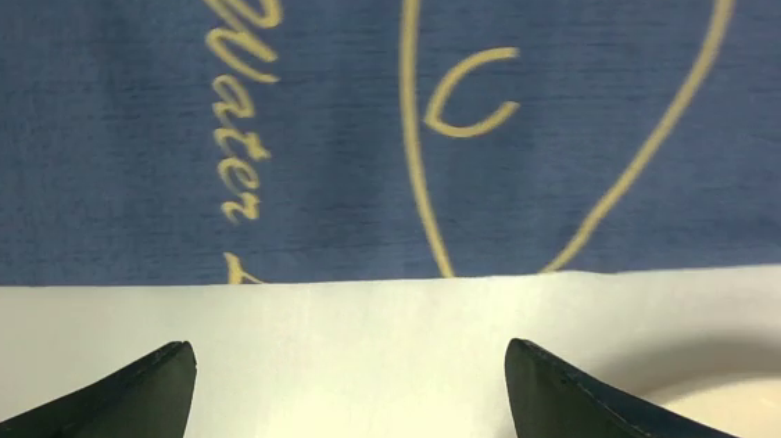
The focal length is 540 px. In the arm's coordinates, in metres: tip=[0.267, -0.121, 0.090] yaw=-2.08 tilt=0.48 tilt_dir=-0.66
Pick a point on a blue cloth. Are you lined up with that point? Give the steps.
Blue cloth: at (434, 111)
Spot straight below the gripper: (334, 258)
Offset right in the image ≈ 0.038 m
Offset up in the image ≈ 0.057 m
Image right, in the arm's axes = (cos(yaw), sin(yaw)) = (cos(-2.08), sin(-2.08)) = (-0.487, -0.873)
Image up, in the arm's axes = (-sin(yaw), cos(yaw)) = (0.873, -0.487)
Move = offset right · image right + offset up · image up = 0.038 · (-0.487, -0.873) + 0.057 · (0.873, -0.487) = (0.031, -0.061) m
Goal = tip + move = (0.267, -0.121) + (0.031, -0.061) = (0.298, -0.182) m
Distance to move = √(0.031² + (-0.061)²) = 0.068 m
Lined up (within 0.02 m)? 0.068 ≥ 0.02, so no
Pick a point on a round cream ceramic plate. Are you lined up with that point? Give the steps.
Round cream ceramic plate: at (742, 408)
Spot straight below the gripper: (334, 258)
Offset right in the image ≈ 0.193 m
Offset up in the image ≈ -0.079 m
Image right, in the arm's axes = (cos(yaw), sin(yaw)) = (cos(-2.08), sin(-2.08)) = (-0.487, -0.873)
Image up, in the arm's axes = (-sin(yaw), cos(yaw)) = (0.873, -0.487)
Move = offset right · image right + offset up · image up = 0.193 · (-0.487, -0.873) + (-0.079) · (0.873, -0.487) = (-0.163, -0.130) m
Goal = tip + move = (0.267, -0.121) + (-0.163, -0.130) = (0.104, -0.251) m
Distance to move = √((-0.163)² + (-0.130)²) = 0.208 m
Lined up (within 0.02 m)? 0.208 ≥ 0.02, so no
